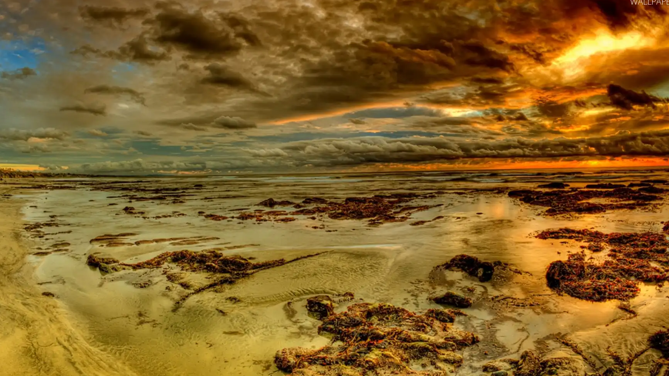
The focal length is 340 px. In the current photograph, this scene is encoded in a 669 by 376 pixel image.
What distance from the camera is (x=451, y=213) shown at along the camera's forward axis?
1689cm

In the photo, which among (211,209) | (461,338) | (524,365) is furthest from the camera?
(211,209)

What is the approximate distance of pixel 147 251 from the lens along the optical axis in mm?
9690

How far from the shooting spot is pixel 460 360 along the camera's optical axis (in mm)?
4286

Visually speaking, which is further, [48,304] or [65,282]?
[65,282]

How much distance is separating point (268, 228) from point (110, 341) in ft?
29.5

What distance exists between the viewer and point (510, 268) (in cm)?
787

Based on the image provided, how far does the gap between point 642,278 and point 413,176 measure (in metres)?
68.5

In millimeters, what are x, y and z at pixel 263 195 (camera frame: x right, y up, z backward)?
(-6586, -711, -30726)

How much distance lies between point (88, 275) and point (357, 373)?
7.19 m

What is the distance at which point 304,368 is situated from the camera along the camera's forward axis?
4.10 metres

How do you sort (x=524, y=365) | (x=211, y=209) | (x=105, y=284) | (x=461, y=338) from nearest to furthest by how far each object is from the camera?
(x=524, y=365)
(x=461, y=338)
(x=105, y=284)
(x=211, y=209)

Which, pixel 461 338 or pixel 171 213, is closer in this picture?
pixel 461 338

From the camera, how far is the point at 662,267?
7685 mm

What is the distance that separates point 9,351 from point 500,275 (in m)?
8.62

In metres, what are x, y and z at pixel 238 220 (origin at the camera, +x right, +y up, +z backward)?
(-4.62, -1.55, -15.87)

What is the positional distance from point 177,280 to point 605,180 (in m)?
53.1

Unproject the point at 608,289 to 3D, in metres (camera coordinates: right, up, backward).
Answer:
(5.00, -1.87, -6.33)

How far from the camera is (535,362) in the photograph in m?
4.02

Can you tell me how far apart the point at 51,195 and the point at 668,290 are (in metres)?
40.8

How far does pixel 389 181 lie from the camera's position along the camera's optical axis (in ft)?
183

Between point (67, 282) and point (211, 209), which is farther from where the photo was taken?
point (211, 209)

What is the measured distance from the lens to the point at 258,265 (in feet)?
27.3
